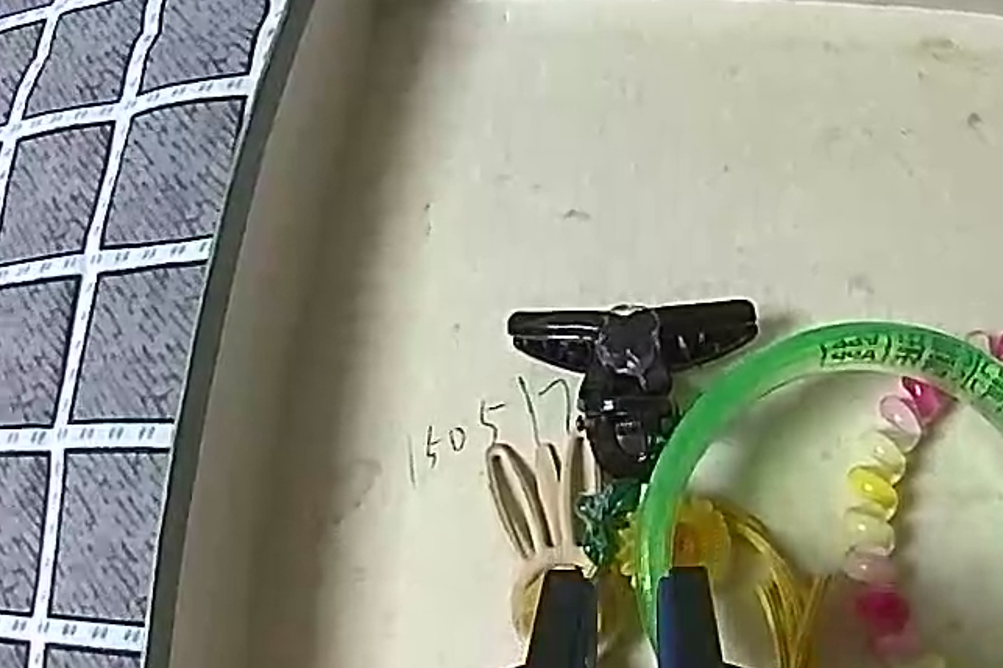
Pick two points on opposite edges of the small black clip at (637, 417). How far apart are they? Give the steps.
Actual size ≈ 3.0 cm
Edge pixels: (631, 307), (641, 481)
Size in the image = √((641 − 631)² + (481 − 307)²) = 174 px
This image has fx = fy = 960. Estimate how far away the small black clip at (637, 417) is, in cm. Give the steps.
Distance = focal length × actual size ÷ size in the image = 960 × 3.0 ÷ 174 = 16.6 cm
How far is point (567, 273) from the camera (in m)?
0.186
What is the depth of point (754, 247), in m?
0.185
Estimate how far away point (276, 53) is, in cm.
17.5
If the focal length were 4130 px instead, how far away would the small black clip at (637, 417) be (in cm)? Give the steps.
Distance = focal length × actual size ÷ size in the image = 4130 × 3.0 ÷ 174 = 71.2 cm
